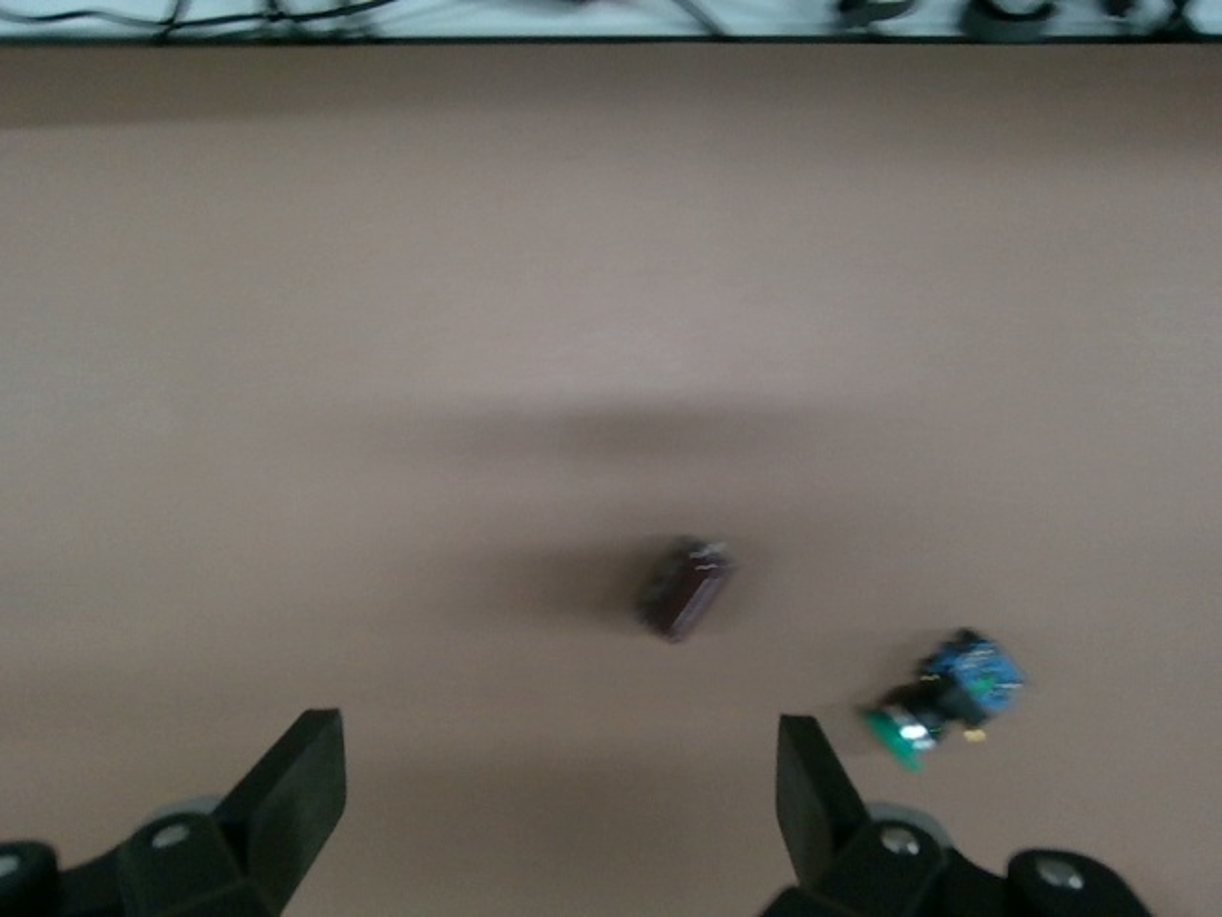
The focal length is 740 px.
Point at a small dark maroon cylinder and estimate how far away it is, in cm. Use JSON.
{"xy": [680, 589], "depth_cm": 38.4}
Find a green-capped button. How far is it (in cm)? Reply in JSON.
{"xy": [946, 694], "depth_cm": 38.9}
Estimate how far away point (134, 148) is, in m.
0.393
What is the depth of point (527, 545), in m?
0.409
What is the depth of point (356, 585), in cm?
41.3
